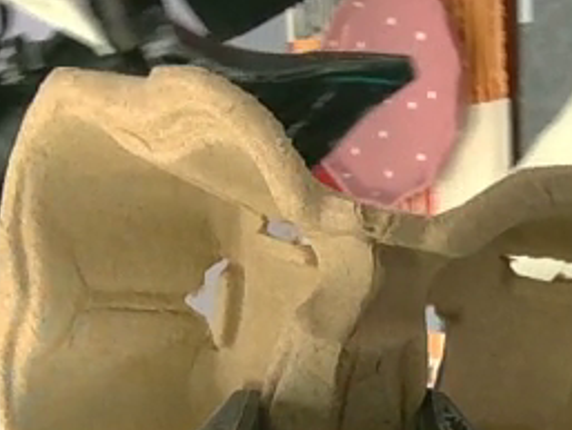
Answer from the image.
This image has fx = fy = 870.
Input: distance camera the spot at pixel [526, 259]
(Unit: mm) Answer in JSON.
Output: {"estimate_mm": 167}
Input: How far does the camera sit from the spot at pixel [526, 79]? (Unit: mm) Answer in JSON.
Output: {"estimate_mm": 641}
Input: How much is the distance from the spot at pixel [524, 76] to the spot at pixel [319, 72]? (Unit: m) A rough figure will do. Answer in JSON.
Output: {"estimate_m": 0.33}
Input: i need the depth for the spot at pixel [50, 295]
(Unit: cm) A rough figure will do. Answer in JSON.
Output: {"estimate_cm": 19}
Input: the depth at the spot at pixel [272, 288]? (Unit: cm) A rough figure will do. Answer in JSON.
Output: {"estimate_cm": 18}
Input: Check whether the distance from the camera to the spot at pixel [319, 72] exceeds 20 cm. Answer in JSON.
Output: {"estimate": true}
